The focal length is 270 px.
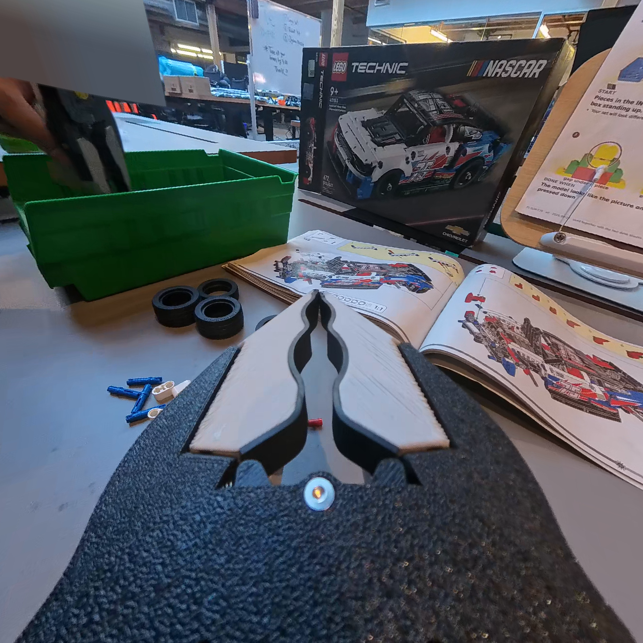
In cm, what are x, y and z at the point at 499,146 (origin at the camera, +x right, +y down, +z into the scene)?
(26.1, -25.6, 39.6)

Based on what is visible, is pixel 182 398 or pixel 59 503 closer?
pixel 182 398

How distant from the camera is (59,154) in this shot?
0.297m

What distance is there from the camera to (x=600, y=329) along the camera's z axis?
0.320 metres

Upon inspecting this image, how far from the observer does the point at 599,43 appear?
3.132 ft

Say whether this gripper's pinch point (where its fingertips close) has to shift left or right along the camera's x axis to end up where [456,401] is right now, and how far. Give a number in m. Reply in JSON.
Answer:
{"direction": "right", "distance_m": 0.039}

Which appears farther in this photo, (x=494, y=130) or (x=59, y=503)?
(x=494, y=130)

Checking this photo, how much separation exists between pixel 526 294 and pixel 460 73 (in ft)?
1.135

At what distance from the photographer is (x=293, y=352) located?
9.3 cm

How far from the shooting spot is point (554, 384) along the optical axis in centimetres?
22.6

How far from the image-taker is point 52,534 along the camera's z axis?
138 millimetres

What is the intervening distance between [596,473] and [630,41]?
474mm

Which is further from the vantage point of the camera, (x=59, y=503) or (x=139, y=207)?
(x=139, y=207)

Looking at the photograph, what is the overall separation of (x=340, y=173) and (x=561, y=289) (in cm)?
47.3

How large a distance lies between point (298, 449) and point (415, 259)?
33.0 cm

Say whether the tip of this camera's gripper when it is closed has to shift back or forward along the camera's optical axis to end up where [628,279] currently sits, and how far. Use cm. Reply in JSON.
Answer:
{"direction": "forward", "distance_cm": 25.2}

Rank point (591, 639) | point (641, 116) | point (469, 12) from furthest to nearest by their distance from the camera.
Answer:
point (469, 12), point (641, 116), point (591, 639)

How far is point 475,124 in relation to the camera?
40.6 cm

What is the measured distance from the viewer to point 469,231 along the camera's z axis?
18.40 inches

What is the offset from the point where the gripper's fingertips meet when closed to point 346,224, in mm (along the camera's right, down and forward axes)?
(49, -174, 371)

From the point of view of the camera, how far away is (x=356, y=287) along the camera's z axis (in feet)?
0.974

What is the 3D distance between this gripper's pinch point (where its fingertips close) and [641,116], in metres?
0.452

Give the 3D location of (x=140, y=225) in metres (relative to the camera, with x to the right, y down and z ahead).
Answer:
(-0.183, -0.097, 0.271)

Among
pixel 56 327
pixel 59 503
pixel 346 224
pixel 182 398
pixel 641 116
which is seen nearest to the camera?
pixel 182 398

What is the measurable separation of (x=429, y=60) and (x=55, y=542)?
2.152ft

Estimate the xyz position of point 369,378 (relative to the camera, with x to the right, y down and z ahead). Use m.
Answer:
(0.015, 0.018, 0.083)

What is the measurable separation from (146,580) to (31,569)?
16.0 centimetres
